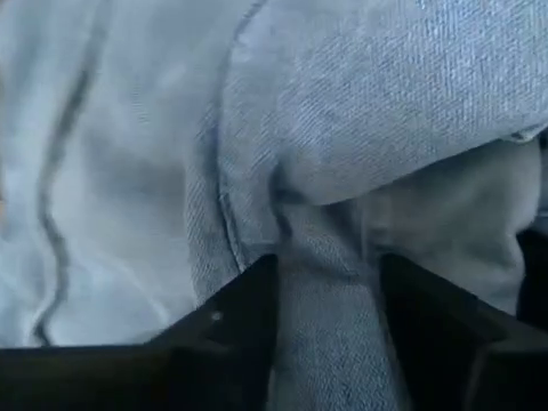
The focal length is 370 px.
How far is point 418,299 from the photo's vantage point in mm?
79

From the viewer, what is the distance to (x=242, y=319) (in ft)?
0.224

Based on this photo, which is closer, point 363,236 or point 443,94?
point 443,94

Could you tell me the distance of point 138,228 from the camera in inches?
5.61

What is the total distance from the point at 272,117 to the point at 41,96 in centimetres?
12.8

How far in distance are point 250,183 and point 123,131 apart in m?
0.069

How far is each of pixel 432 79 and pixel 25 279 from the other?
0.639 feet

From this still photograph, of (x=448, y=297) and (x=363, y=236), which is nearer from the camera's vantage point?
(x=448, y=297)

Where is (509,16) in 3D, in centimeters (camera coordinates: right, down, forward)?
(4.7, -3.7, 6.9)

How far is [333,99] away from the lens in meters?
0.084

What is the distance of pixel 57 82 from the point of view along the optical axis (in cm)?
16.3

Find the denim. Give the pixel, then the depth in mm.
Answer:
(324,247), 103 mm

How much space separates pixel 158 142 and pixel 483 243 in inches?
4.26

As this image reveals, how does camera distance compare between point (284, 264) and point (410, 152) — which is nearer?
point (410, 152)

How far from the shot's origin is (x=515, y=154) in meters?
0.095

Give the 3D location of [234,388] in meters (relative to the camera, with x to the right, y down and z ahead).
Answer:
(-0.006, 0.029, 0.059)

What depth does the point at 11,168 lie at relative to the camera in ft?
0.578

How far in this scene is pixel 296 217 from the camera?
4.04 inches
